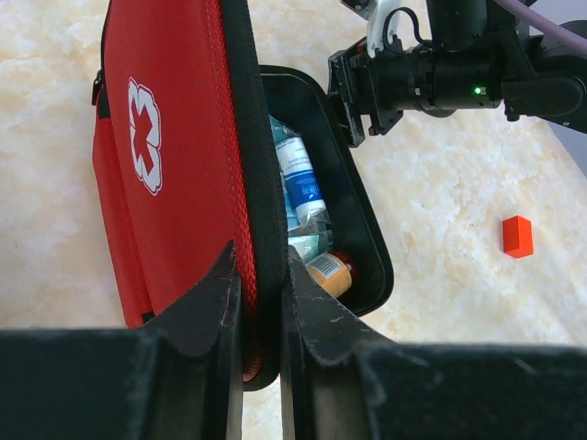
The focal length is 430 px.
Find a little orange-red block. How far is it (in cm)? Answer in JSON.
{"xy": [516, 237], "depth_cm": 57.9}
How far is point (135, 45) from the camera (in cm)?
17.5
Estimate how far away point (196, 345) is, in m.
0.069
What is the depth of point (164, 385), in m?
0.041
